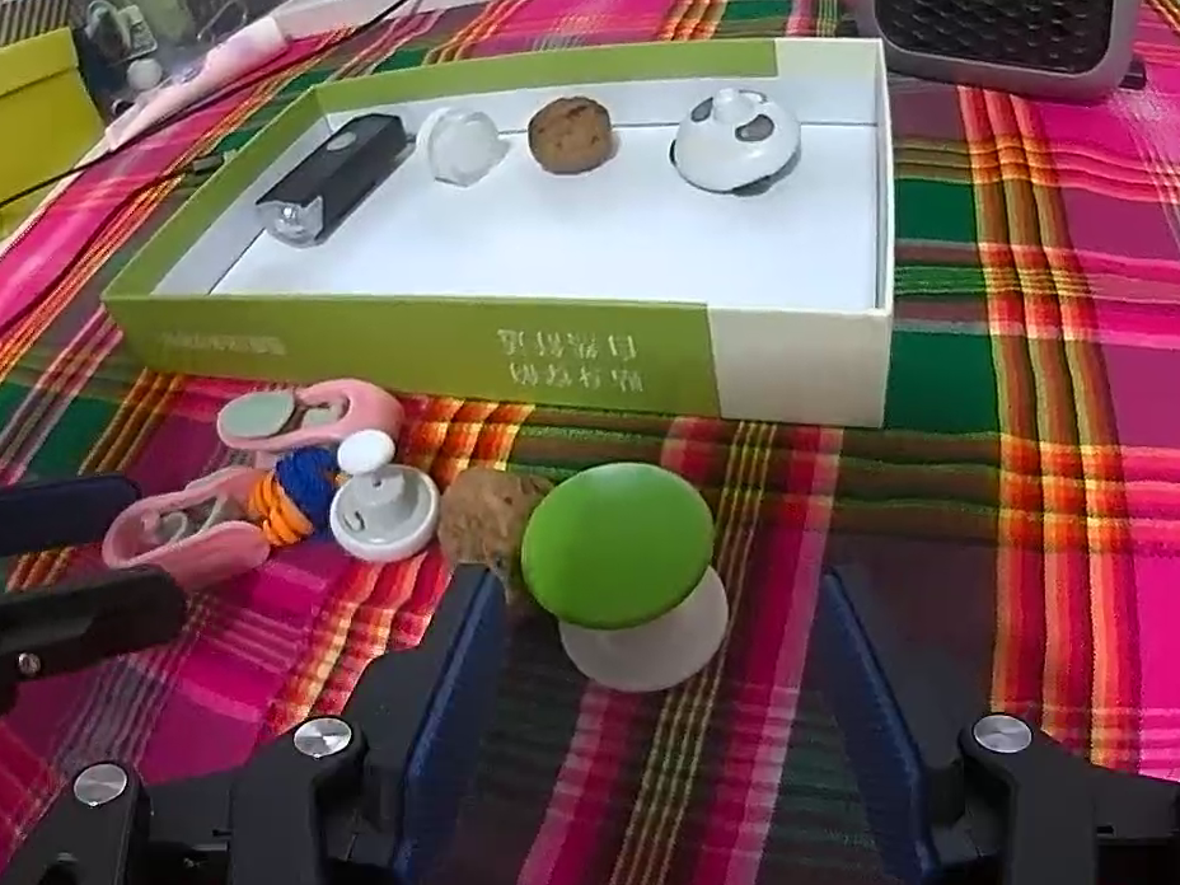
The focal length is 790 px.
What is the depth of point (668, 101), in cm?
27.8
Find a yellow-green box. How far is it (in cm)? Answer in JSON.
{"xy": [47, 122], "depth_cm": 41.8}
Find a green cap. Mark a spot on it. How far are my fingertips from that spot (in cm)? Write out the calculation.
Where the fingertips would meet: pixel (660, 603), depth ≈ 12.9 cm
Green cap: pixel (619, 542), depth ≈ 13.2 cm
Ahead = object depth - fingertip depth = 13.2 - 12.9 = 0.3 cm
Right of the fingertips ≈ -0.7 cm
Down from the fingertips ≈ -1.0 cm
Total distance = √(ahead² + right² + down²) = √(0.3² + (-0.7)² + (-1.0)²) = 1.3 cm
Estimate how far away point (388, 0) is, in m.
0.476
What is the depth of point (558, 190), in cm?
26.7
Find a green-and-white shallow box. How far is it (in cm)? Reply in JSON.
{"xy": [733, 335], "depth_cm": 16.2}
